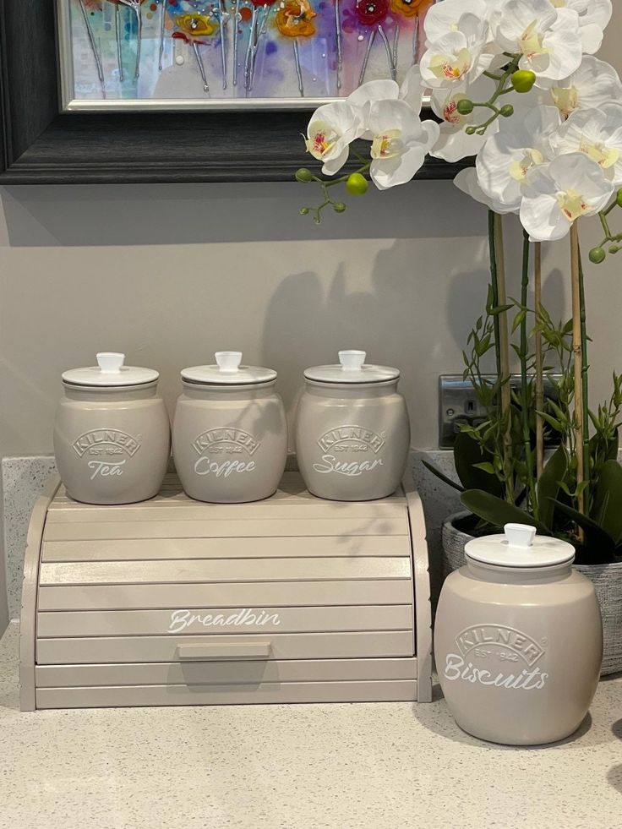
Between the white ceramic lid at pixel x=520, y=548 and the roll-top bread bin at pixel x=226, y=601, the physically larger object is the roll-top bread bin.
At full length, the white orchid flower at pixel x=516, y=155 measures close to 0.1 m.
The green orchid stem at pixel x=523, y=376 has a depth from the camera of 1.6 m.
